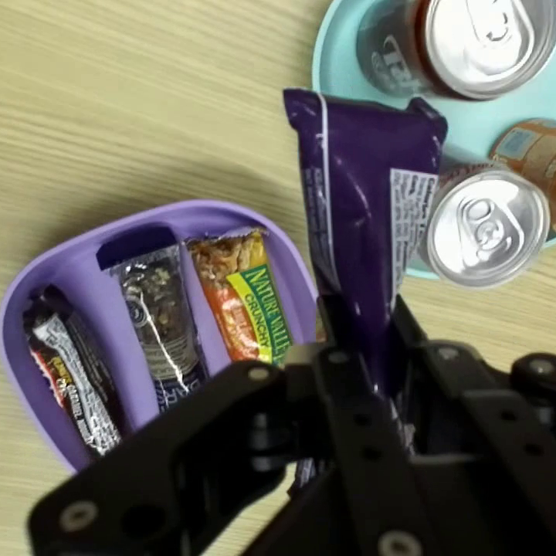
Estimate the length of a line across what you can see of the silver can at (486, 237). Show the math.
Actual span ≈ 5.5 cm
Edges: (478, 287), (498, 166)
Apparent span = sqrt((498 - 478)^2 + (287 - 166)^2) = 123 px
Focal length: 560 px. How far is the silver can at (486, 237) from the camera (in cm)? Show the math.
Distance = focal length * actual span / apparent span = 560 * 5.5 / 123 = 25.0 cm
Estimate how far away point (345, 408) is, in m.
0.10
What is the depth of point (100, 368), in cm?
33.8
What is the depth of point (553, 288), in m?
0.38
